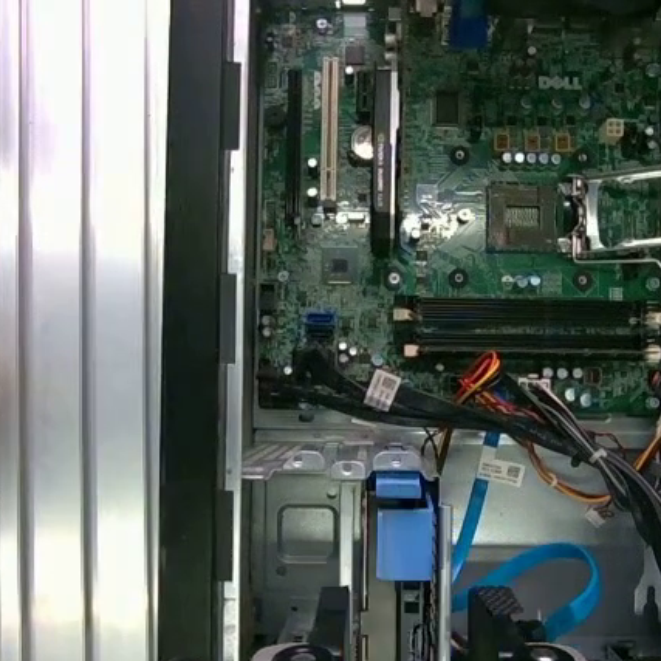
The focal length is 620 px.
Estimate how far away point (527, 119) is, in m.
0.373
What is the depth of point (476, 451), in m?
0.380
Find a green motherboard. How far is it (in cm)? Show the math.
Location: (497, 119)
Edges: (457, 374), (464, 49)
Apparent size = sqrt((464 - 457)**2 + (374 - 49)**2) = 325 px
Physical size ~ 20.0 cm
Distance from the camera = focal length * physical size / apparent size = 620 * 20.0 / 325 = 38.2 cm
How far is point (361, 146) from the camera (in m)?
0.365
